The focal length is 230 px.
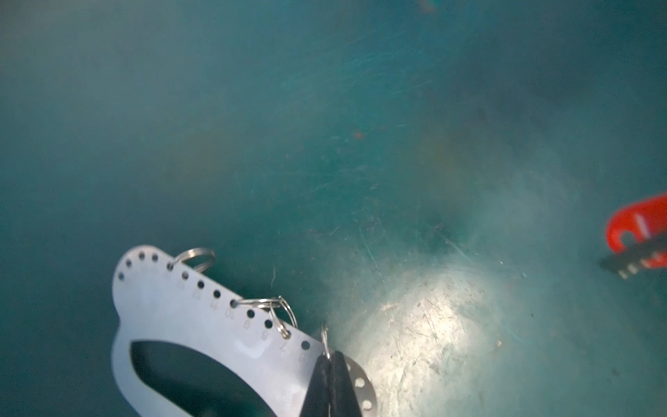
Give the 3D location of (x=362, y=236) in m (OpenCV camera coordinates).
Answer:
(0.022, 0.004, 0.154)

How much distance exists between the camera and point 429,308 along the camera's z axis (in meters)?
0.150

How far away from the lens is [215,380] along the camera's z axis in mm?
130

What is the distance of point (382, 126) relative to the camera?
0.172m

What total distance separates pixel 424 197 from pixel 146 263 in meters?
0.178

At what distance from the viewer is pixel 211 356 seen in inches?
4.95

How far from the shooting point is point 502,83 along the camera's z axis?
191 millimetres

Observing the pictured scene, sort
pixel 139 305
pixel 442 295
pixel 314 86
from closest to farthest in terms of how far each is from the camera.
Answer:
1. pixel 139 305
2. pixel 442 295
3. pixel 314 86

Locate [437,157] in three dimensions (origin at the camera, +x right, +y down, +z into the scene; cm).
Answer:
(8.0, -5.1, 17.2)

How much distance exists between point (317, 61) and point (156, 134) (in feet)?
0.406

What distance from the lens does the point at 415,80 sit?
0.600 ft

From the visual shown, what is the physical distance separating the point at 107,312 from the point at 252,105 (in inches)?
5.82

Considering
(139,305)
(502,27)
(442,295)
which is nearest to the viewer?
(139,305)

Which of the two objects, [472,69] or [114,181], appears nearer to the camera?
[114,181]

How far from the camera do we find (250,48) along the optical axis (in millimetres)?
174

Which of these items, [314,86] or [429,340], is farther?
[314,86]

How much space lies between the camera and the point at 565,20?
0.693 ft

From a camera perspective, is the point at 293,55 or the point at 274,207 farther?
the point at 293,55

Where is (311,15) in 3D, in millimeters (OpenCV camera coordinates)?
(-14, -160, 186)

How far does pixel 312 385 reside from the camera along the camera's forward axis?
0.069 m

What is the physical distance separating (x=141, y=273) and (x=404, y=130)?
191 millimetres

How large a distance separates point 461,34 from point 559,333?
22.6 centimetres

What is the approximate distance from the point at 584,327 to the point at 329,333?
175 mm
